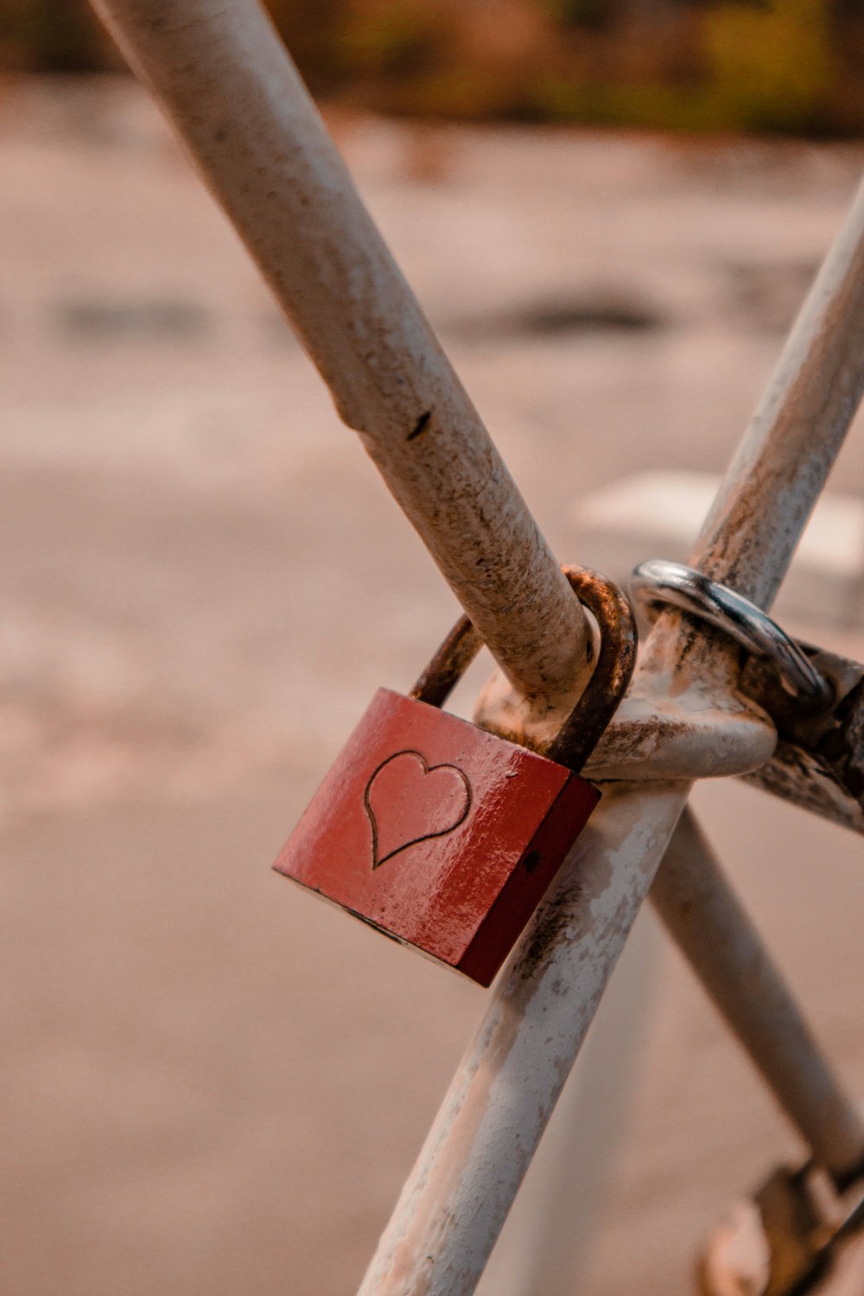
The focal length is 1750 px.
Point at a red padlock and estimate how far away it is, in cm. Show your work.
Pixel: (457, 805)
Endpoints: (360, 918), (628, 606)
Span in the image = √((628 − 360)² + (918 − 606)²) = 411 px
Physical span ≈ 6.3 cm
Depth = focal length × physical span / span in the image = 1750 × 6.3 / 411 = 26.8 cm
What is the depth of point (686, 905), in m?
0.294
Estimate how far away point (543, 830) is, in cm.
26.0
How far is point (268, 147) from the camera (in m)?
0.196
